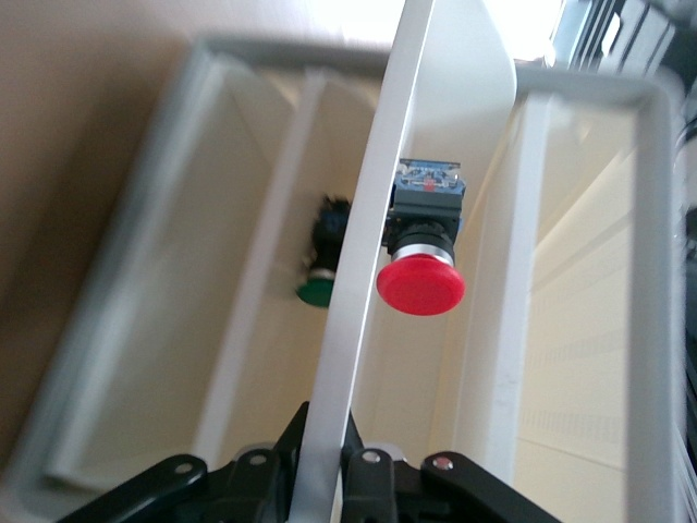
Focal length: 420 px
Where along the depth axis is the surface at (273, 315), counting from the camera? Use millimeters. That's 252mm.
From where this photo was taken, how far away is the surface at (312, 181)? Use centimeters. I'd estimate 28.8cm.
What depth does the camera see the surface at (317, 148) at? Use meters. About 0.278m from the camera.
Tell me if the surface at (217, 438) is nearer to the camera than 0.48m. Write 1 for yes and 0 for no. 1
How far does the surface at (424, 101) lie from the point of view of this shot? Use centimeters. It's about 22.0cm away.
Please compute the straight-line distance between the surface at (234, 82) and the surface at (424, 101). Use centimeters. About 13.0cm, straight-line.
